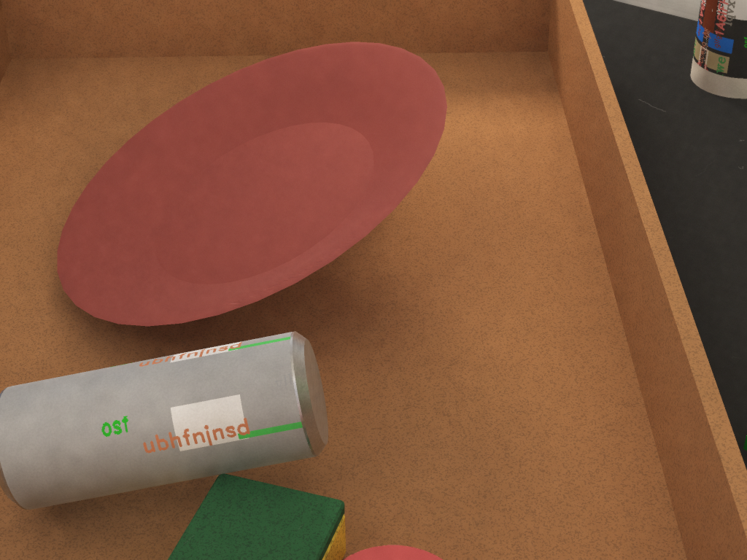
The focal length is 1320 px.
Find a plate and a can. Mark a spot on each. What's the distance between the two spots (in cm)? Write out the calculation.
Plate: at (252, 184), depth ≈ 73.2 cm
Can: at (162, 421), depth ≈ 53.0 cm
Difference across the image ≈ 11.2 cm
Depth difference = 73.2 − 53.0 = 20.2 cm
Straight-line distance = √(difference across the image² + depth difference²) = √(11.2² + 20.2²) = 23.1 cm
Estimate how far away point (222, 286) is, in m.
0.667
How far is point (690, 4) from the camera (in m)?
1.162
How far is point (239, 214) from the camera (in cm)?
71.4
